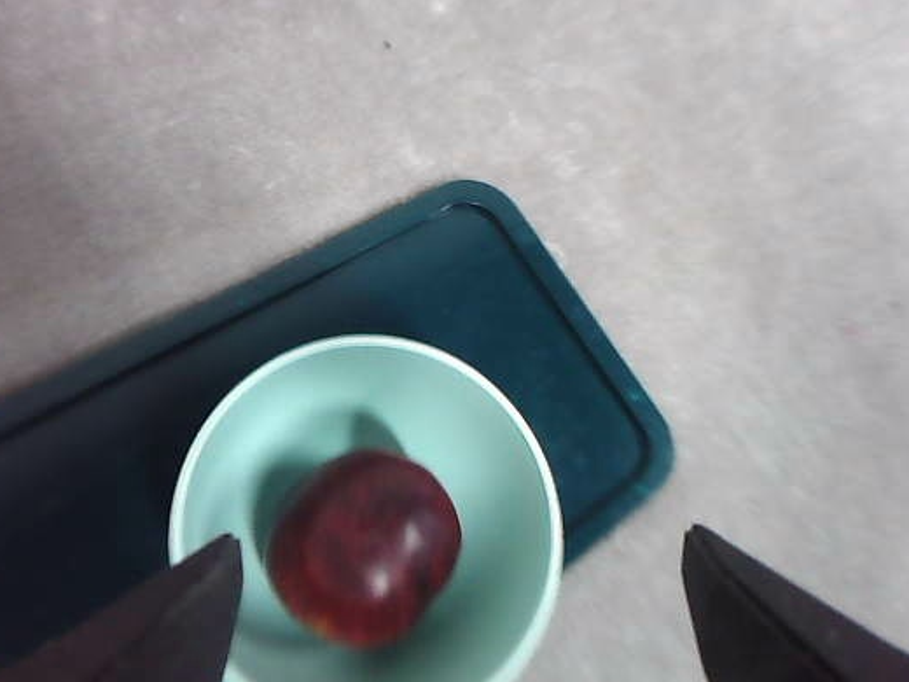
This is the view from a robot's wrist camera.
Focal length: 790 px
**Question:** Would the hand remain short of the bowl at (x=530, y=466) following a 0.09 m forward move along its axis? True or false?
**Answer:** True

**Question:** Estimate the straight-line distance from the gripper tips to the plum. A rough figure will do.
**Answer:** Approx. 0.13 m

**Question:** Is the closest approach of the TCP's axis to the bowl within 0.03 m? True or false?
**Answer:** False

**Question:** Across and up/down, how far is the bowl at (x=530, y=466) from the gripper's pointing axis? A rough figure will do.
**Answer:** Right by 0.02 m, then down by 0.06 m

